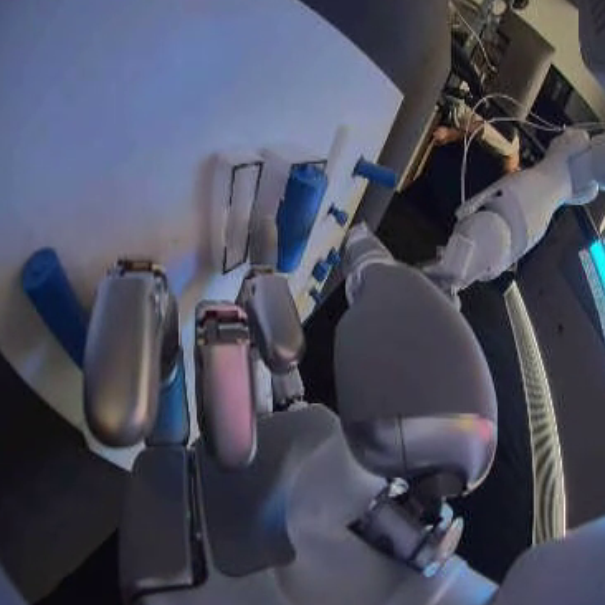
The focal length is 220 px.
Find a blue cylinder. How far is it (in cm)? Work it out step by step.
Pixel: (301, 214)
Opposite edges: (277, 209), (314, 220)
Span in pixels = √((314 - 277)² + (220 - 209)²) = 39 px
Actual span ≈ 2.2 cm
Depth = focal length · actual span / span in pixels = 220 · 2.2 / 39 = 12.4 cm
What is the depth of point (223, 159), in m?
0.092
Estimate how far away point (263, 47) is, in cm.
7.3
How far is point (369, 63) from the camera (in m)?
0.139
